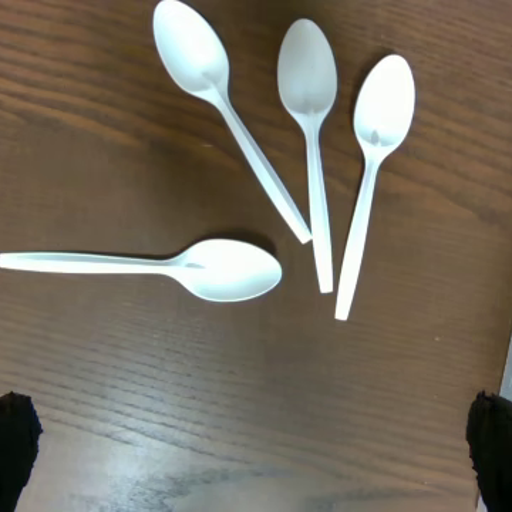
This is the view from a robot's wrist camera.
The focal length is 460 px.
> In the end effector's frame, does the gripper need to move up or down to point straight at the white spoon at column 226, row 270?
down
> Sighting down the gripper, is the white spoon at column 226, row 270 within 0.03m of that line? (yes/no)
No.
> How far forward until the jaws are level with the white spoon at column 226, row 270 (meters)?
0.178
